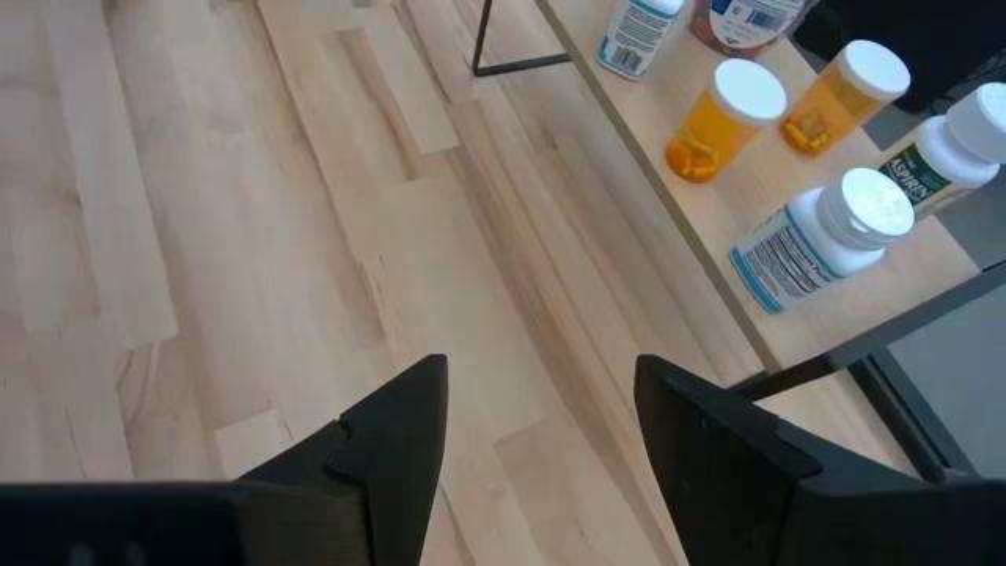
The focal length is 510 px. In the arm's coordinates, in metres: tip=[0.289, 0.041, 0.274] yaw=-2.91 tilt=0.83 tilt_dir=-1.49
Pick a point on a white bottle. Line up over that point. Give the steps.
White bottle: at (822, 238)
Going straight down, the gripper lands at: (448, 486)
Gap right in the image ≈ 0.170 m
Gap up in the image ≈ 0.103 m
Image right, in the arm's axes = (cos(yaw), sin(yaw)) = (cos(-2.91), sin(-2.91)) = (-0.973, -0.230)
Image up, in the arm's axes = (-sin(yaw), cos(yaw)) = (0.230, -0.973)
Move = gap right · image right + gap up · image up = 0.170 · (-0.973, -0.230) + 0.103 · (0.230, -0.973) = (-0.142, -0.139) m
New position = tip + move = (0.289, 0.041) + (-0.142, -0.139) = (0.147, -0.098) m
Length of the move = √((-0.142)² + (-0.139)²) = 0.199 m
Lined up before the move (within 0.02 m)? 0.199 ≥ 0.02, so no
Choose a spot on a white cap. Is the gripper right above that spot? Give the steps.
White cap: at (748, 93)
Going straight down, the gripper lands at: (448, 486)
Gap right in the image ≈ 0.146 m
Gap up in the image ≈ 0.193 m
Image right, in the arm's axes = (cos(yaw), sin(yaw)) = (cos(-2.91), sin(-2.91)) = (-0.973, -0.230)
Image up, in the arm's axes = (-sin(yaw), cos(yaw)) = (0.230, -0.973)
Move = gap right · image right + gap up · image up = 0.146 · (-0.973, -0.230) + 0.193 · (0.230, -0.973) = (-0.098, -0.221) m
New position = tip + move = (0.289, 0.041) + (-0.098, -0.221) = (0.191, -0.180) m
Length of the move = √((-0.098)² + (-0.221)²) = 0.242 m
Lined up (within 0.02 m)? 0.242 ≥ 0.02, so no
